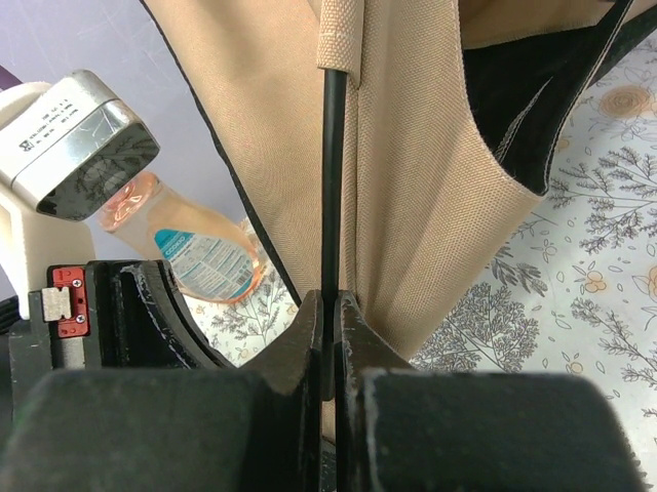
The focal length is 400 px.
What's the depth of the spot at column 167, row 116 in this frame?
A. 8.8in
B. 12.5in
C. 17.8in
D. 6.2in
C

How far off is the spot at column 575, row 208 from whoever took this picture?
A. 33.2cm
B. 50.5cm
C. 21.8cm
A

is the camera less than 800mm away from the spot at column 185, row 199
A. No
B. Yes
B

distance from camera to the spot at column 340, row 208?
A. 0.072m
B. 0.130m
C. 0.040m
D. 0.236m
B

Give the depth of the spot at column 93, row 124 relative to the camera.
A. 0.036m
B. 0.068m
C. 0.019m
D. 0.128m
D

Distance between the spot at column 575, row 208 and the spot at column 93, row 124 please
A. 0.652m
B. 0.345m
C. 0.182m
B

